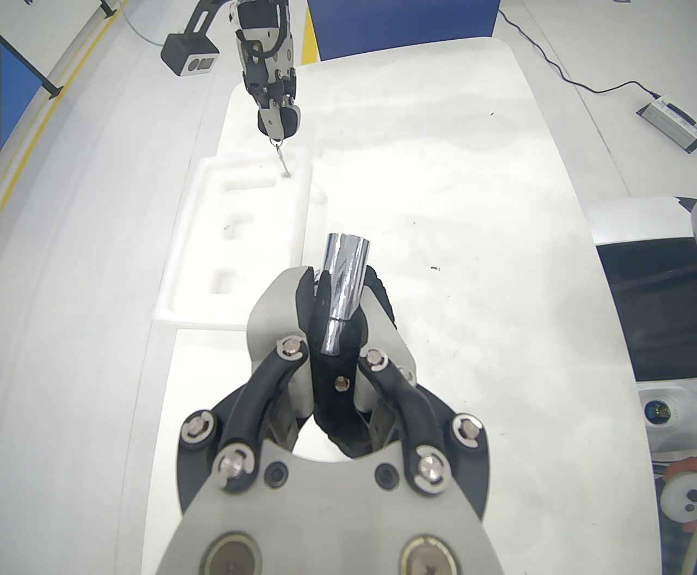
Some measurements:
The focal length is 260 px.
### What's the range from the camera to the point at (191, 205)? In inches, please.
16.8

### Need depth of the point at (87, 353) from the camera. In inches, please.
46.2

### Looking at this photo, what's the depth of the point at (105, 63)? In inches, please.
84.5

